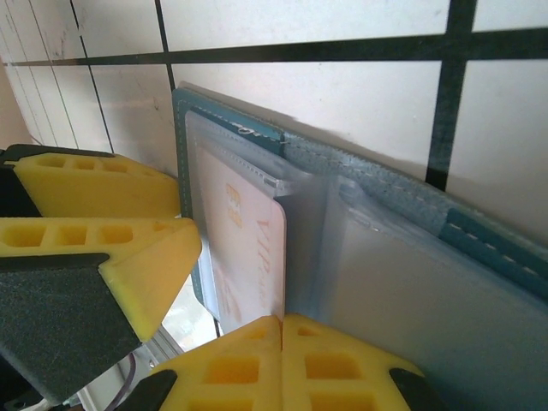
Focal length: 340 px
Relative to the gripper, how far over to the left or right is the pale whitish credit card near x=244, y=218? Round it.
left: 1 centimetre
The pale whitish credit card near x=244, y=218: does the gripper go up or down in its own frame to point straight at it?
up
